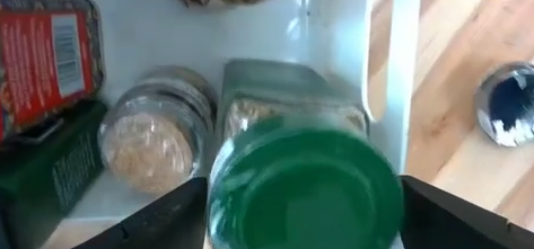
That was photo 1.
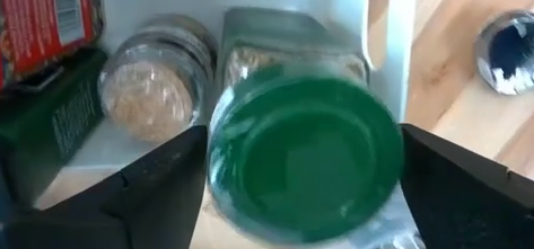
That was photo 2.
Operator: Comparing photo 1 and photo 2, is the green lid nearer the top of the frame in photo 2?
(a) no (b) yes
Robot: (b)
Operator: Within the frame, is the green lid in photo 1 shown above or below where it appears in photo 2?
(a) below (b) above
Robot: (a)
